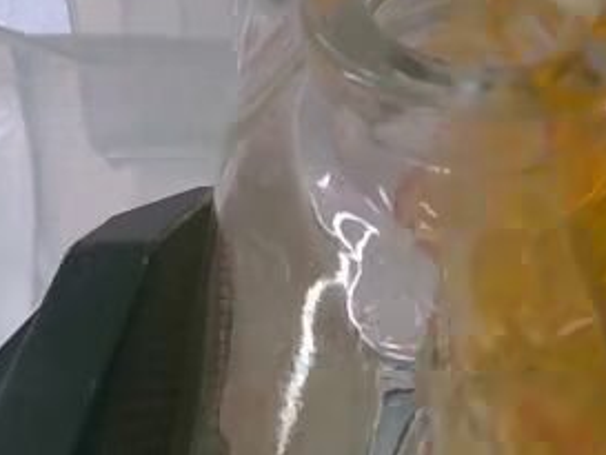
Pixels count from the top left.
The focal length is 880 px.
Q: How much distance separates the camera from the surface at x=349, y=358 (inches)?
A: 3.2 inches
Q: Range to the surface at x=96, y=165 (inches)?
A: 12.6 inches
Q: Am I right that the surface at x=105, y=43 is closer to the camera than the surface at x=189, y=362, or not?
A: No
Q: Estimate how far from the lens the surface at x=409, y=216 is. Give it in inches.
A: 3.3 inches
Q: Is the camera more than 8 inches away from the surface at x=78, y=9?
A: Yes
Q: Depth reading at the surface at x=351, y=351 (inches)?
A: 3.2 inches
